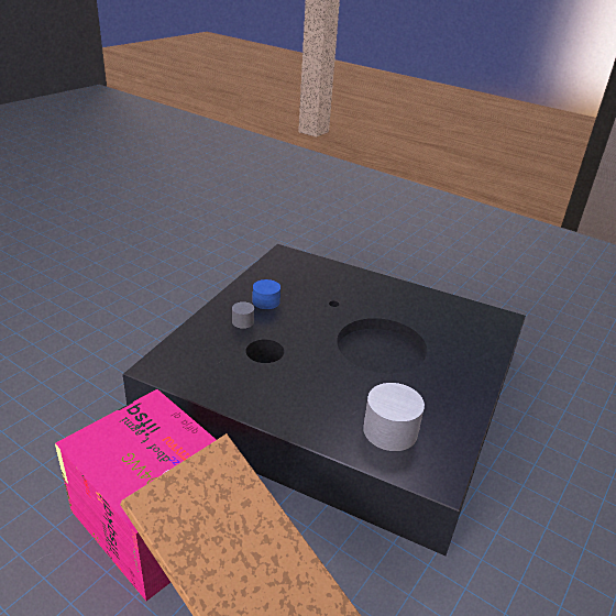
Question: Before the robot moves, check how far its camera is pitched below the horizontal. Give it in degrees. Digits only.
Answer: 34

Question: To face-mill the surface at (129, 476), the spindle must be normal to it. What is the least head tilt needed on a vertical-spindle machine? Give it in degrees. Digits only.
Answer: 0

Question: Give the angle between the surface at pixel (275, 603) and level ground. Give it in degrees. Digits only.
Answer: 26

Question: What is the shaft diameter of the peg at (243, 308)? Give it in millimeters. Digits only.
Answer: 13

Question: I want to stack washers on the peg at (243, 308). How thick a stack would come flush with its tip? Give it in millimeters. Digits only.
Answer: 10

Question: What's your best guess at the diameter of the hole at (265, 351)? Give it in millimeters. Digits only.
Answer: 22

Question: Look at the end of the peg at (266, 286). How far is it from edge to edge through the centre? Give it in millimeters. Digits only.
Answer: 17

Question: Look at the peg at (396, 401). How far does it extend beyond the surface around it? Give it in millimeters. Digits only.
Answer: 19

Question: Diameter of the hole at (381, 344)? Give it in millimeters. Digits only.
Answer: 52

